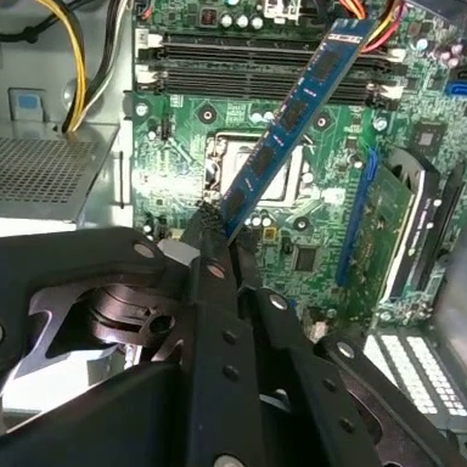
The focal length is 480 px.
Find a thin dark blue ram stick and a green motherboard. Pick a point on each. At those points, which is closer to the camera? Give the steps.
Thin dark blue ram stick: pixel (344, 40), depth ≈ 14.6 cm
Green motherboard: pixel (214, 76), depth ≈ 29.7 cm
Depths: 14.6 < 29.7
Closer to the camera: thin dark blue ram stick
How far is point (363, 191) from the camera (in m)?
0.329
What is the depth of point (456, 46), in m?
0.277
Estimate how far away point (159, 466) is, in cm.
6.8
